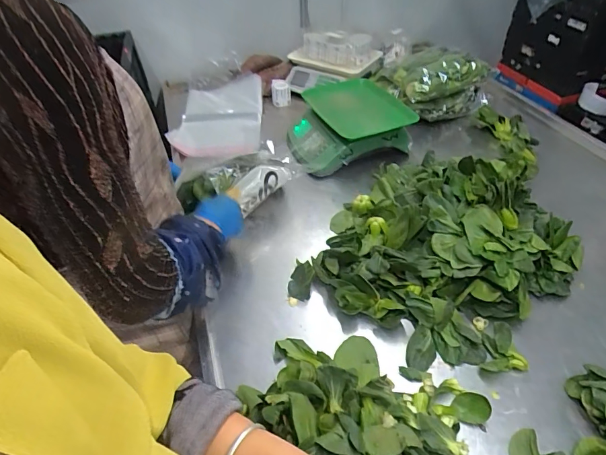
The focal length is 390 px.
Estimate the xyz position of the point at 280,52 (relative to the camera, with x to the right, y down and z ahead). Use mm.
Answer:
(-82, -646, 1454)

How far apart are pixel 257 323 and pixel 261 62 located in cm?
93.0

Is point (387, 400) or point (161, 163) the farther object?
point (161, 163)

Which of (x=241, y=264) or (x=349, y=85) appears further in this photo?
(x=349, y=85)

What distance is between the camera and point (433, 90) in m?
1.103

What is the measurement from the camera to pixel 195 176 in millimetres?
800

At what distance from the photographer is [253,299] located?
746 mm

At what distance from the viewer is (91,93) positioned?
1.214 feet

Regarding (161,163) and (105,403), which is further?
(161,163)

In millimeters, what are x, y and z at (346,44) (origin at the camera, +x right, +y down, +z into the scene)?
(133, -568, 1217)

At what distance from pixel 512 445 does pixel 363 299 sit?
0.290 meters

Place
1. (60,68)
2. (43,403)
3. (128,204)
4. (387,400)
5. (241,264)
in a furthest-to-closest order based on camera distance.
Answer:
(241,264) > (387,400) > (128,204) > (60,68) > (43,403)

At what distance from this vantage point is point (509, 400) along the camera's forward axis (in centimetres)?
58.6

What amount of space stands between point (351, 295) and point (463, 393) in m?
0.223

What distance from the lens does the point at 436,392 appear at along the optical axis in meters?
0.588

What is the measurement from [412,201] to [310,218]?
0.237 m

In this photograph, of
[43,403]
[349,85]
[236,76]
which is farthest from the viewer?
[236,76]

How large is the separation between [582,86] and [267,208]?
58.54 inches

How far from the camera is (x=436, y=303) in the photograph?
0.645m

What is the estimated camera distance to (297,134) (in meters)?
1.097

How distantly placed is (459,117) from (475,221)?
1.876ft

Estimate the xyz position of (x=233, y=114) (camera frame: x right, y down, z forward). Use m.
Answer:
(-0.214, -0.345, 1.203)

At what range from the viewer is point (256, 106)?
1197mm
